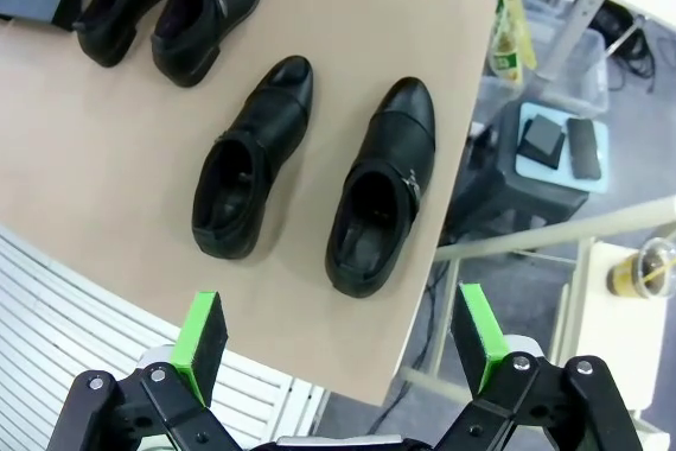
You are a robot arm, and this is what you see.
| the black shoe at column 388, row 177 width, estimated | 8 centimeters. |
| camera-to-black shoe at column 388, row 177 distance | 42 centimeters. |
